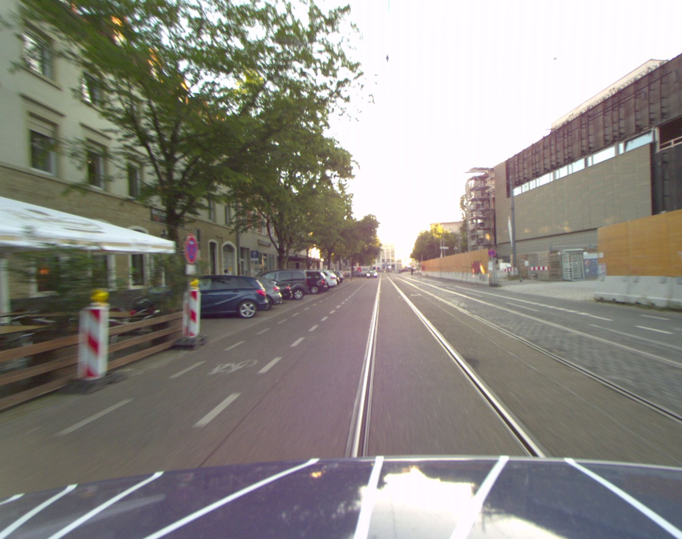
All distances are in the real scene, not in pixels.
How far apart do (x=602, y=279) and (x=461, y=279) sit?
24.1 m

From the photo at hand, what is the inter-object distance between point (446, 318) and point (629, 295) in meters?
7.27

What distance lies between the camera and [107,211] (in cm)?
1570

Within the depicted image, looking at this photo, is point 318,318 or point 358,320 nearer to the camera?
point 358,320

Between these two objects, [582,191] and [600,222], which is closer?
[600,222]

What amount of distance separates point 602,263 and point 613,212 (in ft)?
98.5

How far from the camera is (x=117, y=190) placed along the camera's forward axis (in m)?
16.3

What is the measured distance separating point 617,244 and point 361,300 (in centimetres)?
1203

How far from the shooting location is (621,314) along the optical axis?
10.7 metres

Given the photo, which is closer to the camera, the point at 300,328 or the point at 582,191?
the point at 300,328

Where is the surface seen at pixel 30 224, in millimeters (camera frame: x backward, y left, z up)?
(-6690, 5056, 736)

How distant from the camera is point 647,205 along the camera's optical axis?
107 feet

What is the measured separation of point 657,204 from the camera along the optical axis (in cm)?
3180

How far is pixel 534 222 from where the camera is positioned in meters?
51.9

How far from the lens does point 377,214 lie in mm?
43708

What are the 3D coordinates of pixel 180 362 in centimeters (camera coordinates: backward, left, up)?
(-791, 322, -190)

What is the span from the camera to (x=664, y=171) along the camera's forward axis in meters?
31.0

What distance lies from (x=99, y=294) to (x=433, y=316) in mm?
8893

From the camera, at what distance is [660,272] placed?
10.9 meters

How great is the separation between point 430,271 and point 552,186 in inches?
956

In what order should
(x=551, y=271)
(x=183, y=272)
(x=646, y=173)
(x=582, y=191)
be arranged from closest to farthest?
1. (x=183, y=272)
2. (x=551, y=271)
3. (x=646, y=173)
4. (x=582, y=191)

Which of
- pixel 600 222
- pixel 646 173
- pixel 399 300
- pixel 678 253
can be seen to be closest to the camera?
pixel 678 253

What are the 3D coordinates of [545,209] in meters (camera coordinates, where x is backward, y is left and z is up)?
(-49.13, -28.99, 8.47)
